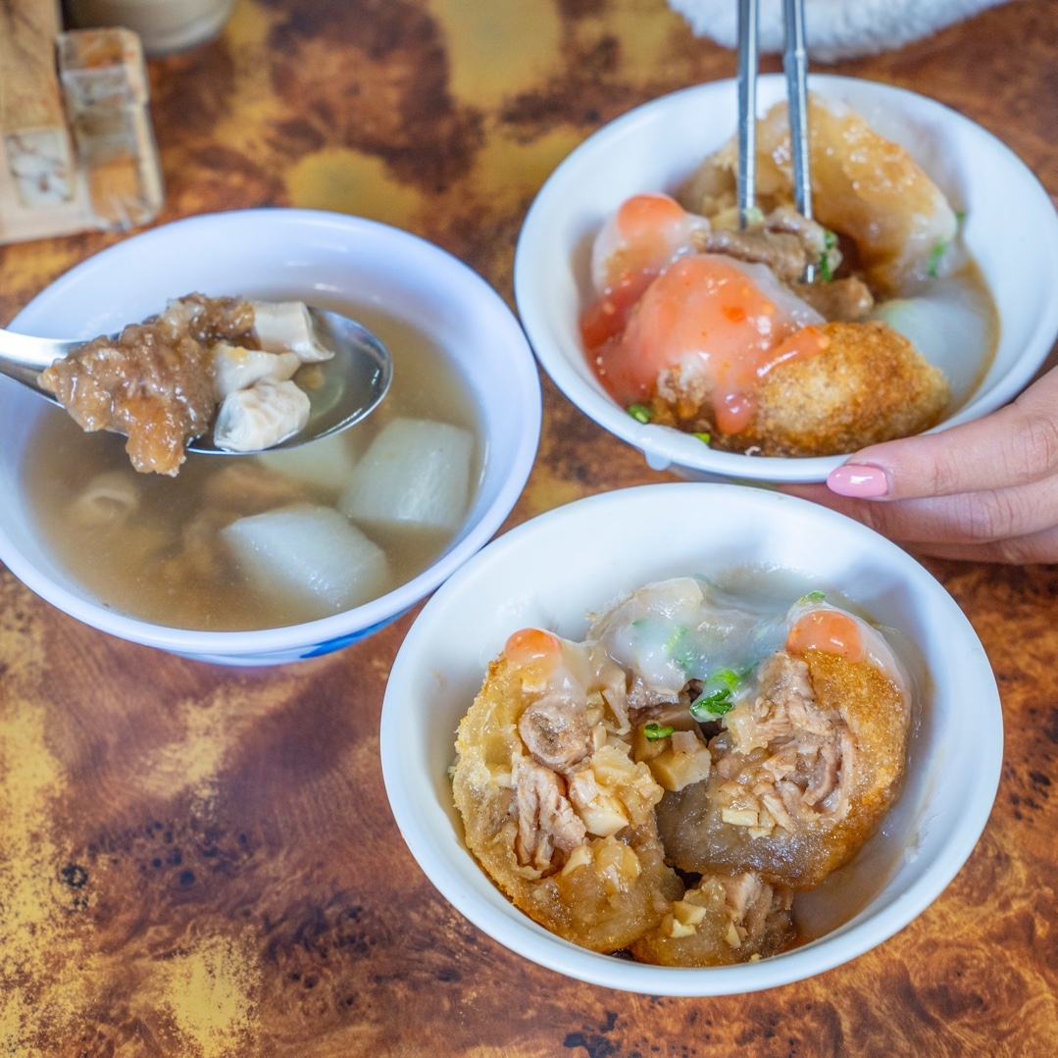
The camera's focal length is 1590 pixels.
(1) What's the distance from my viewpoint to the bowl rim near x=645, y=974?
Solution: 302 mm
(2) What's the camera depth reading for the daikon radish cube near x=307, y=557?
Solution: 392 mm
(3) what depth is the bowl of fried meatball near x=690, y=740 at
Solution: 341 mm
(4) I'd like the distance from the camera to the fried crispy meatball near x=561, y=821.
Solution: 327 mm
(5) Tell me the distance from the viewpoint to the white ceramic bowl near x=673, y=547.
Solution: 370 mm
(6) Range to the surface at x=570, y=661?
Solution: 342 mm
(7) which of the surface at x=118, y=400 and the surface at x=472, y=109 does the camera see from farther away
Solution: the surface at x=472, y=109
